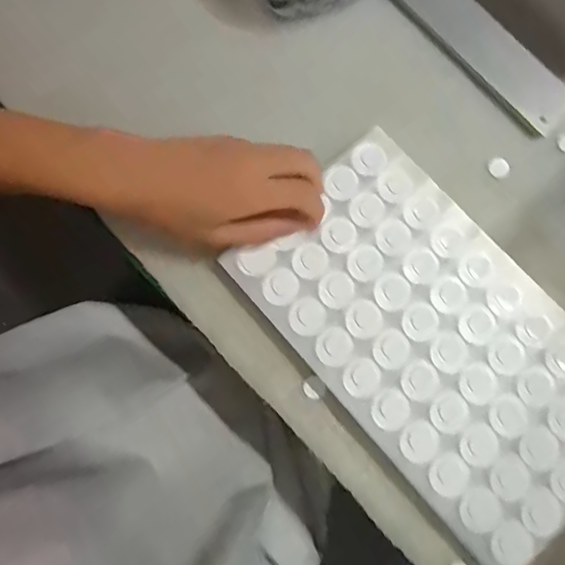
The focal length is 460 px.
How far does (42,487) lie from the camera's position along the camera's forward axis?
305 mm

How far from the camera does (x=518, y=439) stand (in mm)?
322

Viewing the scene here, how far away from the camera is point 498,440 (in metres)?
0.322

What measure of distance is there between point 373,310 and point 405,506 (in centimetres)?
14.3

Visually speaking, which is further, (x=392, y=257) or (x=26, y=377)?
(x=26, y=377)

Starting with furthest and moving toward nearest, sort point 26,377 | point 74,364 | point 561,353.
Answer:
point 74,364, point 26,377, point 561,353

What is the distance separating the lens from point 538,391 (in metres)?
0.324

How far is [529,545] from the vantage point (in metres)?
0.315

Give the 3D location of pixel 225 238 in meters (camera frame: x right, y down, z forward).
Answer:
(-0.038, -0.032, 0.329)

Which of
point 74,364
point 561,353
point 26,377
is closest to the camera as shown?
point 561,353

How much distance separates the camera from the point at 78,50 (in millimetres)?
440

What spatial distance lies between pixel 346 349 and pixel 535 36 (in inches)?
11.79

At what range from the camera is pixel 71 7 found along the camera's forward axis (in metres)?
0.399

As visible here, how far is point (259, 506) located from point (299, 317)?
194 mm

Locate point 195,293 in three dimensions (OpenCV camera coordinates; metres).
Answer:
(-0.066, 0.007, 0.372)

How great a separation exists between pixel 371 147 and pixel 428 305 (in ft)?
0.421

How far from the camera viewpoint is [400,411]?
331 millimetres

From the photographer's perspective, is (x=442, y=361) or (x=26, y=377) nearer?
(x=442, y=361)

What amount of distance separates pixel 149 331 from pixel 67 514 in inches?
9.27

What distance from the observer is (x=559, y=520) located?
31.3 centimetres

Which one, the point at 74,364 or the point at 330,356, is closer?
the point at 330,356

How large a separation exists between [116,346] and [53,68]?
0.906 ft

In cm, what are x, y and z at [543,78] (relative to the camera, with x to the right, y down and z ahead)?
(24.2, -18.9, 39.2)
